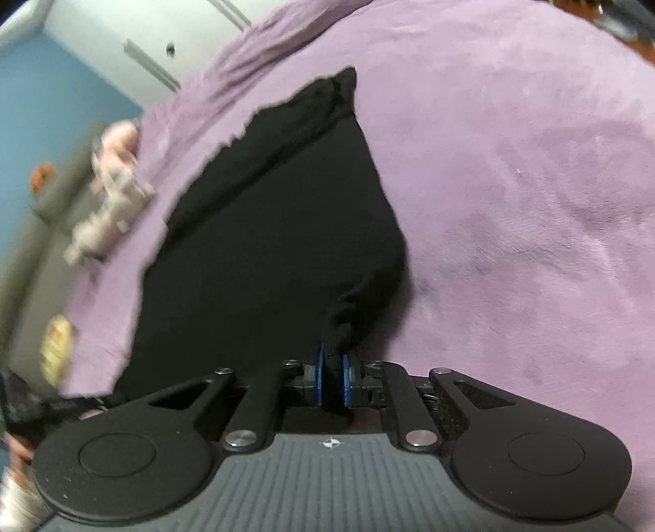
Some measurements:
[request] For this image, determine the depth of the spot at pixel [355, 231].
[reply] About 211 millimetres.
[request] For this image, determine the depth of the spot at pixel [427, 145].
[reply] About 209 millimetres.
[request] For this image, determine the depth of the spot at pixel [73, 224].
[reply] About 1205 millimetres.
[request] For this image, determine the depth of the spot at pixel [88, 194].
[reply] About 1278 millimetres.
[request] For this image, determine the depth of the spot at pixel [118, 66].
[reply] About 1579 millimetres.
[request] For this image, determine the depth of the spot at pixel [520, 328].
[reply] About 130 millimetres.
